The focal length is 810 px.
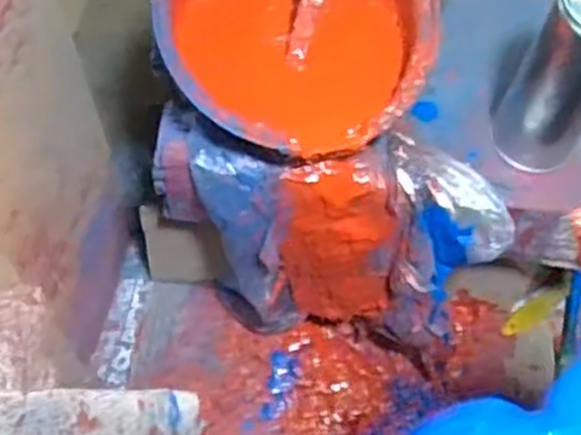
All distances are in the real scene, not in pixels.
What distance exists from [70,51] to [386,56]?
241 millimetres

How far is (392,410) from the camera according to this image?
30.60 inches

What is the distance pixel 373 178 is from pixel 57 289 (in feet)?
0.92

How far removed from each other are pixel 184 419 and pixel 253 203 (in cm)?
16.7

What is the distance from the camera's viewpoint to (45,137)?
0.59 meters

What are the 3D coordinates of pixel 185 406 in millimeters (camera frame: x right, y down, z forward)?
(-71, 128, 552)

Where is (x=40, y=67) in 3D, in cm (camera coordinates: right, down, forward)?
(-17.5, -10.6, 56.5)

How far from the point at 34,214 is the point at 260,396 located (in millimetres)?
296

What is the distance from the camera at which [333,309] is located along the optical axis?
0.74m

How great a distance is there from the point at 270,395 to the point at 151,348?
13.1 cm

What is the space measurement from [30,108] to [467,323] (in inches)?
19.08

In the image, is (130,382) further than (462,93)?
Yes

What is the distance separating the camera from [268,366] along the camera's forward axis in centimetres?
79.8

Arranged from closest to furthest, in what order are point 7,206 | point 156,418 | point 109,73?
point 156,418, point 7,206, point 109,73

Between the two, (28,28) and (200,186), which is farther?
(200,186)

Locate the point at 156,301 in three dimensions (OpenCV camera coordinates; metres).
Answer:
(-0.138, 0.087, 0.840)

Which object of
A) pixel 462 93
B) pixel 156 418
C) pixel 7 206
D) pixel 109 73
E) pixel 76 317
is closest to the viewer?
pixel 156 418

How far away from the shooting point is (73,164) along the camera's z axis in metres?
0.67

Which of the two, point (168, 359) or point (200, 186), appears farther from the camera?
point (168, 359)

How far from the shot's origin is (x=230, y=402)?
31.02 inches

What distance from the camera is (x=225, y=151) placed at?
0.60 m

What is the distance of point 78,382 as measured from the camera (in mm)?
770

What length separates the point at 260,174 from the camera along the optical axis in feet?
1.96
